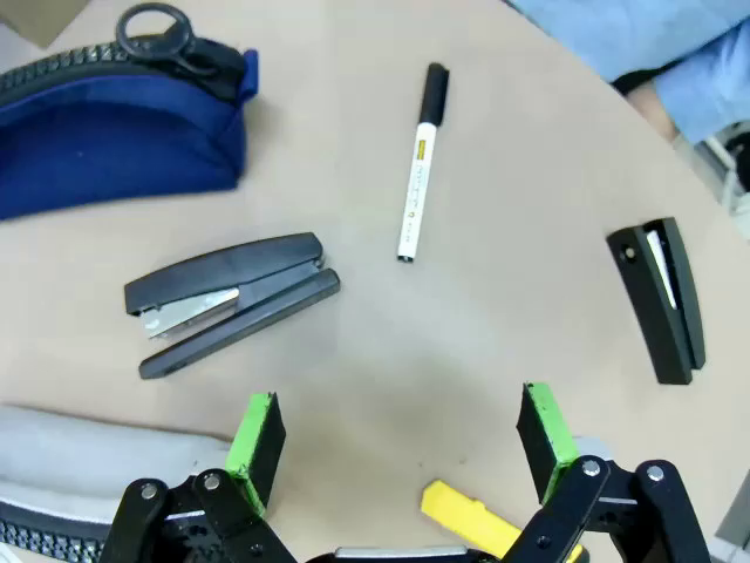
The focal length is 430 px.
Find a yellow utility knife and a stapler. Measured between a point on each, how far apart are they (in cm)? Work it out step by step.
Yellow utility knife: at (468, 514), depth ≈ 23.8 cm
Stapler: at (229, 299), depth ≈ 22.1 cm
Difference in the image plane ≈ 19.2 cm
Depth difference = 23.8 - 22.1 = 1.7 cm
Total distance = √(difference in the image plane² + depth difference²) = √(19.2² + 1.7²) = 19.3 cm
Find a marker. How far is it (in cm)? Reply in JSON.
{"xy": [421, 164], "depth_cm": 25.5}
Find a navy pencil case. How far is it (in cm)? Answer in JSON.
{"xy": [118, 130], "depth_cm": 18.6}
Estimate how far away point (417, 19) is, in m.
0.273
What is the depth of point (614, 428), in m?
0.263
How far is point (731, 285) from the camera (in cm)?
29.0
